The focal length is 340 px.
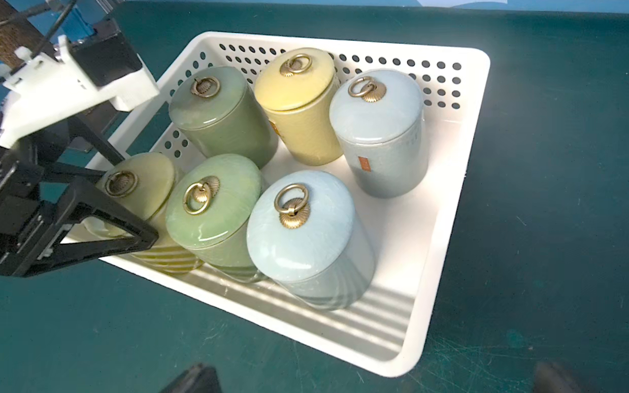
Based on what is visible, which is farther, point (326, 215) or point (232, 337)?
point (232, 337)

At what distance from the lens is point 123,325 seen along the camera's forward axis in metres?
0.361

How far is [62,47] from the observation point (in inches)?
9.62

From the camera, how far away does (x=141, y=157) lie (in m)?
0.329

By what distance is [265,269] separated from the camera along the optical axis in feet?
0.784

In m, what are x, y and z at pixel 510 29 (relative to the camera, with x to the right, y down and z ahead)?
(0.252, -0.199, 0.403)

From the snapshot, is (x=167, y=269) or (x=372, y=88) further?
(x=167, y=269)

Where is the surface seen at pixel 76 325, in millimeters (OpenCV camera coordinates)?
(-229, 119, 379)

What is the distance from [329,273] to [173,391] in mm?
159

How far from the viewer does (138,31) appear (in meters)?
0.682

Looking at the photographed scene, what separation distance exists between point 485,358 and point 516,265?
0.076m

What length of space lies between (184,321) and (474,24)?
1.550 ft

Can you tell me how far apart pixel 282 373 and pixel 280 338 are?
0.026 m

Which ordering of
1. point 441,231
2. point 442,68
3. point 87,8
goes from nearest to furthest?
point 441,231 < point 442,68 < point 87,8

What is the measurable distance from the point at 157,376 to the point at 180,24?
555mm

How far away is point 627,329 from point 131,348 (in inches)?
16.37

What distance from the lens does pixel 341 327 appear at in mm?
288

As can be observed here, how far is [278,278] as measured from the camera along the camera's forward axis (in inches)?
9.28

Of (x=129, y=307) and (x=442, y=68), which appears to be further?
(x=129, y=307)

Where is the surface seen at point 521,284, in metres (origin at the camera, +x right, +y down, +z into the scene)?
(0.170, 0.067, 0.256)

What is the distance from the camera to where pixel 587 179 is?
27.8 centimetres

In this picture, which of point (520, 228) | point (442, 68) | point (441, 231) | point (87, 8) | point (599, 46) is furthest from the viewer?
point (87, 8)

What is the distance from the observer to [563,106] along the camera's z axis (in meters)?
0.324
